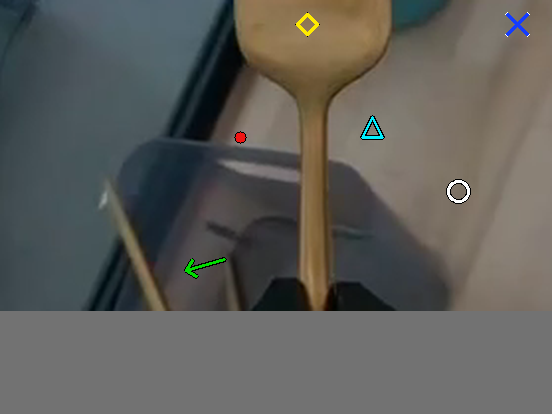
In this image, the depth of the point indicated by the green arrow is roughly 0.348m.
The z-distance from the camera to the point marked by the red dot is 0.365m.
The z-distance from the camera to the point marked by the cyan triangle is 0.312m.
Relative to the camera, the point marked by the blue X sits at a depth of 0.288m.
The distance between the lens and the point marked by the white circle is 0.273m.
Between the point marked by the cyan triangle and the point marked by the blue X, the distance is 0.078m.
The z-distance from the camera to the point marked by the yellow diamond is 0.110m.
